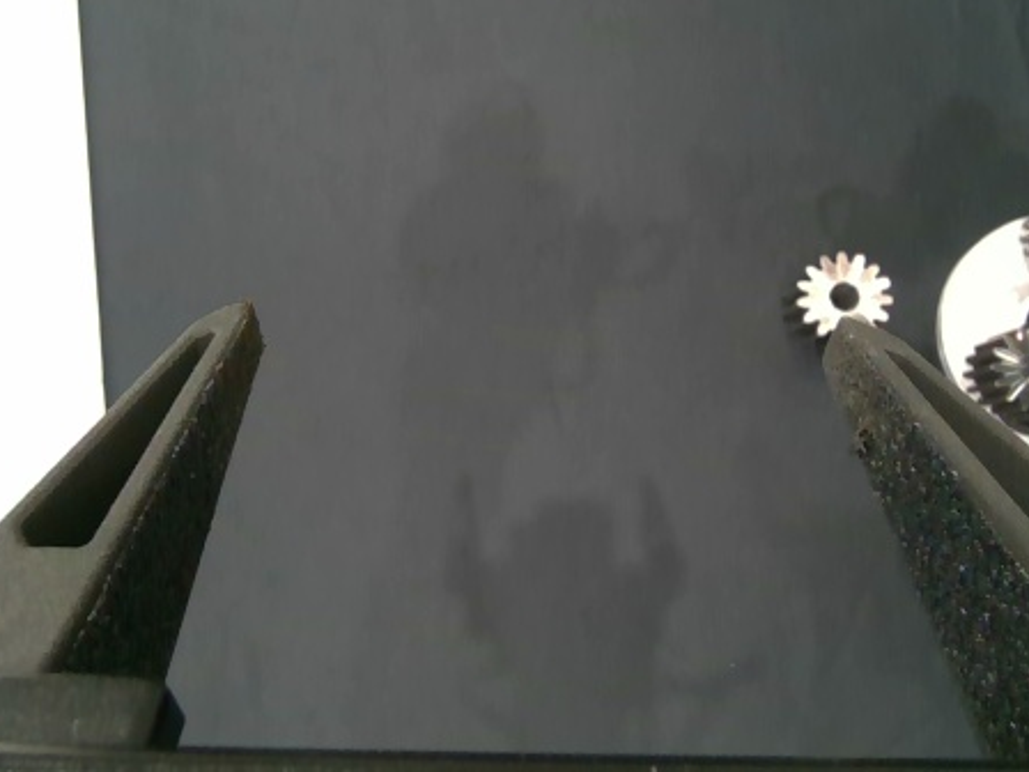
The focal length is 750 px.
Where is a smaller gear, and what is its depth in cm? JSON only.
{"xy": [846, 286], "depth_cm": 41.1}
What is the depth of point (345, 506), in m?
0.45
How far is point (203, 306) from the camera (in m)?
0.48
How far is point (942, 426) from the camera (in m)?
0.10
